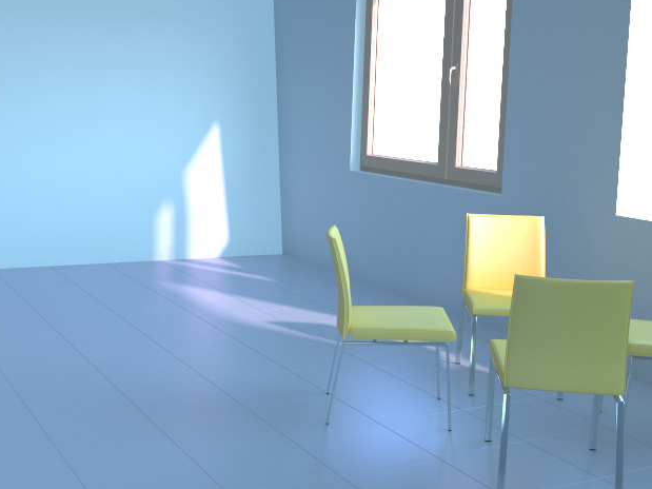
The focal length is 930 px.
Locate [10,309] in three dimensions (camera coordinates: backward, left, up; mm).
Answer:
(-5034, 1732, -357)

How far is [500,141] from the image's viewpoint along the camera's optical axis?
16.4ft

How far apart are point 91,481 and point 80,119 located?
12.5 feet

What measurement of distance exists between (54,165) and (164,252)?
3.30 feet

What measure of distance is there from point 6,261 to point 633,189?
397 centimetres

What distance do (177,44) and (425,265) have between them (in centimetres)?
249

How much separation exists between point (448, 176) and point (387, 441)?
2.32m

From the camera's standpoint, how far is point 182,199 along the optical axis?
664 cm

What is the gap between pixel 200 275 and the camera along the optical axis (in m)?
6.14

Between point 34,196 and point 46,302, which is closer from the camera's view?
point 46,302

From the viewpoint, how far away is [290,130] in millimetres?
6853

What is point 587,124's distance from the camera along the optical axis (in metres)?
4.39

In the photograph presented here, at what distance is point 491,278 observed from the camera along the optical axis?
426cm

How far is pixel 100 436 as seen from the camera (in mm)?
3286

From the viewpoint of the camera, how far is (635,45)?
419 centimetres

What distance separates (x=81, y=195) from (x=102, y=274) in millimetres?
614

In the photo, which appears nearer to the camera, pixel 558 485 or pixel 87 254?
pixel 558 485

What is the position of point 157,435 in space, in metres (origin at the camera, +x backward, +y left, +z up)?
(-3.32, 0.60, -0.68)

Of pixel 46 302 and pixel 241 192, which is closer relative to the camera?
pixel 46 302

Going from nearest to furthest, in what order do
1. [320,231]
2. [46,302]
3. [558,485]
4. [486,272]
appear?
[558,485] < [486,272] < [46,302] < [320,231]

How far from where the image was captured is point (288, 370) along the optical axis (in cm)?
417

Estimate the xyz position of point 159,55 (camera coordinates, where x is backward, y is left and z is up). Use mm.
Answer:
(-6521, 1180, 1342)

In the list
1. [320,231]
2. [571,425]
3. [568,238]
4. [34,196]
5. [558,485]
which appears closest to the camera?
[558,485]
